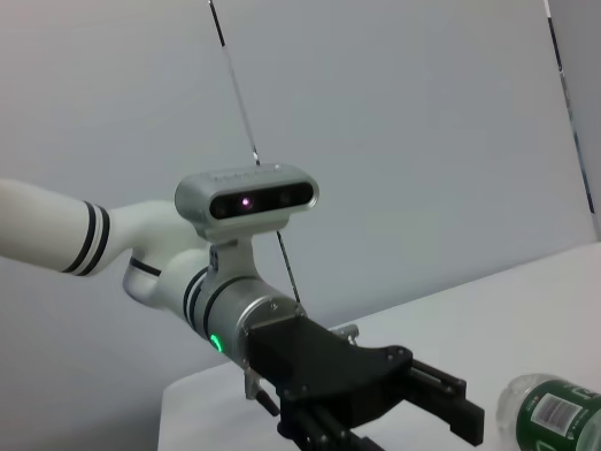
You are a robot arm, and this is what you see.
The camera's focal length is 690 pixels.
Q1. Depth-wise, pixel (x=456, y=81) or pixel (x=517, y=403): which comes first?
A1. pixel (x=517, y=403)

Q2. I'd like the distance from the camera to pixel (x=137, y=366). Use meters. No need to be exact.
A2. 0.85

Q3. Judge whether pixel (x=316, y=112) lies more than 2 metres away from the camera. Return a boolean.
A3. False

Q4. What's the camera depth reading for pixel (x=213, y=4) (meters)? No need to be exact.
A4. 0.81

Q5. Tell me how far into the scene pixel (x=12, y=139) sits, measured from the camera. Use meters. No need to be exact.
A5. 0.80

Q6. Can you tell how far pixel (x=364, y=316) is from the camera (meters)? No need to be exact.
A6. 0.89

Q7. Can you measure pixel (x=364, y=316) to pixel (x=137, y=366) (meters)? No need to be exact.
A7. 0.29

